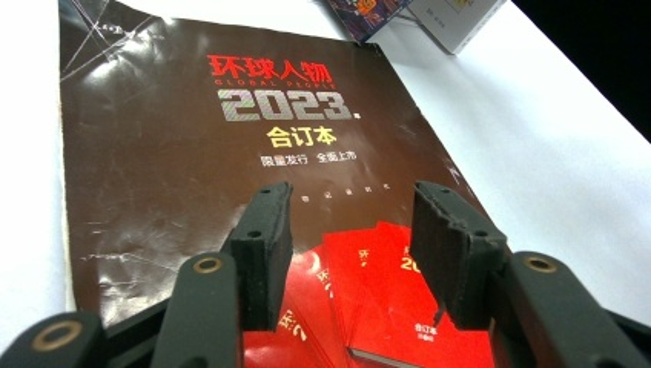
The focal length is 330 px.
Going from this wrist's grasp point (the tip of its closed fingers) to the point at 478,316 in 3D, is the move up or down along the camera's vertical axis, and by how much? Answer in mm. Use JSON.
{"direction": "down", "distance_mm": 23}

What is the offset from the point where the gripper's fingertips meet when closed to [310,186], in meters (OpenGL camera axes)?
(-0.017, 0.007, -0.054)

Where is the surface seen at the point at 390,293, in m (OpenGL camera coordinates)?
(0.030, -0.049, -0.150)

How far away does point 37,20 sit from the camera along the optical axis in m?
0.157

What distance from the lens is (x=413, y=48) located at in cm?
30.5

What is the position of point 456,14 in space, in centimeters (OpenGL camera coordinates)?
(12.4, 16.0, -31.2)

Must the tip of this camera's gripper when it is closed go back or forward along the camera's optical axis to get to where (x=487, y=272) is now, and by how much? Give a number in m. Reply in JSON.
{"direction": "back", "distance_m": 0.042}

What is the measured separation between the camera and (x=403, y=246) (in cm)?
16.9

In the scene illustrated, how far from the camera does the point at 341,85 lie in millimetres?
224

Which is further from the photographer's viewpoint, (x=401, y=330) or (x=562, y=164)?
(x=562, y=164)

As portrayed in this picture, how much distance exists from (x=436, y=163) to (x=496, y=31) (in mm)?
320

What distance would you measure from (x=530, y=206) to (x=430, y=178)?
0.089 meters

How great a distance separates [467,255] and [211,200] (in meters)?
0.106

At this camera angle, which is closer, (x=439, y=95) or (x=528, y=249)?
(x=528, y=249)

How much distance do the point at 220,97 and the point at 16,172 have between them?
0.294 ft

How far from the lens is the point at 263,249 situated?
7.0cm

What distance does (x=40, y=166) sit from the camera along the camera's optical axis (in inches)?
4.84

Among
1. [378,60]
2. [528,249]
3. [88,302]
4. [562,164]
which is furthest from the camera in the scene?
[562,164]

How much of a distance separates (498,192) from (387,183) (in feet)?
0.312

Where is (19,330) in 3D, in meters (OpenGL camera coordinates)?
(-0.090, -0.043, -0.098)

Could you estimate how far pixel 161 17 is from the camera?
7.53 inches

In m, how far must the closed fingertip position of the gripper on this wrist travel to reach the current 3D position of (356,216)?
0.056

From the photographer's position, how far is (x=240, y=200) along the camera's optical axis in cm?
14.7

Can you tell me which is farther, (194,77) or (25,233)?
(194,77)

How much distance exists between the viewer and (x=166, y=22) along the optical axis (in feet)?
0.624

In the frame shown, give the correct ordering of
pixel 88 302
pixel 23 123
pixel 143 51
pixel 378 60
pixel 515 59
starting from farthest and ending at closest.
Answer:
pixel 515 59
pixel 378 60
pixel 143 51
pixel 23 123
pixel 88 302

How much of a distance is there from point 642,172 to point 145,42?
484 millimetres
